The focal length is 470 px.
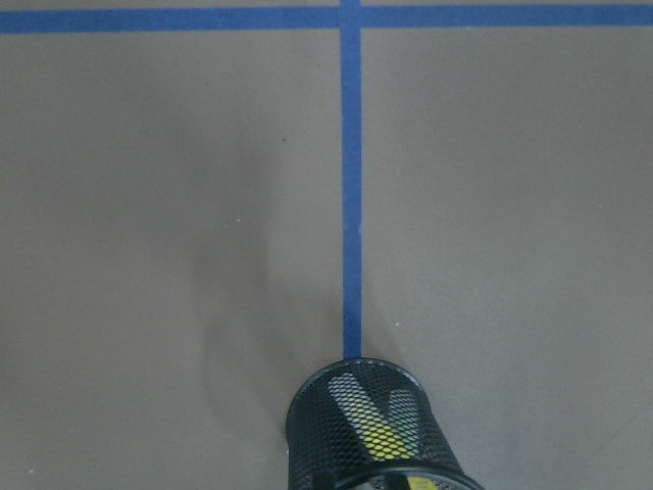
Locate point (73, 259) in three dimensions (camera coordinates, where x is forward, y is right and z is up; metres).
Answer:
(0.241, -0.129, -0.007)

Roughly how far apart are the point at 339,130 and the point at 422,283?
0.092m

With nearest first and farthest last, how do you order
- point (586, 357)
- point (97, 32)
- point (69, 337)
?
point (97, 32) < point (69, 337) < point (586, 357)

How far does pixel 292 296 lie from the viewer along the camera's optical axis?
25.2cm

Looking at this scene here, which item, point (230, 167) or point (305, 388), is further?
point (305, 388)

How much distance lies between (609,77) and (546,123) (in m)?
0.039

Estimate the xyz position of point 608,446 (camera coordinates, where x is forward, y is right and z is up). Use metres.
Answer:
(0.283, 0.169, -0.120)

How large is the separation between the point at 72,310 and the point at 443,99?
0.218 meters

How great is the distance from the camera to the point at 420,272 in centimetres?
25.4

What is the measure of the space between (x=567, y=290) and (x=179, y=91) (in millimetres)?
229

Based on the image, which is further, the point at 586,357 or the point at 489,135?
the point at 586,357

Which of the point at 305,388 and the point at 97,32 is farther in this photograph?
the point at 305,388

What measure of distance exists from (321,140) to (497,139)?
0.090 m

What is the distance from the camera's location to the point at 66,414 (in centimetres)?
25.7

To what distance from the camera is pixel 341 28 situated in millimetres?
227

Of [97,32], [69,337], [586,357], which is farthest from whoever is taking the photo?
[586,357]

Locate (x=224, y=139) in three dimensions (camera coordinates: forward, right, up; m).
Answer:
(0.234, -0.050, 0.053)

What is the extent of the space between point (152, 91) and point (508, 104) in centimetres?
17.6

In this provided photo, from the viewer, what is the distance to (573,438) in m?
0.280

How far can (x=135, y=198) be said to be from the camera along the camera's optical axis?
23.7 cm

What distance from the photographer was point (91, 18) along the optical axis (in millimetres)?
220

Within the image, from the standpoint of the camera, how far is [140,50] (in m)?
0.224

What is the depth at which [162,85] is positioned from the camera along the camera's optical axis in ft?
0.746
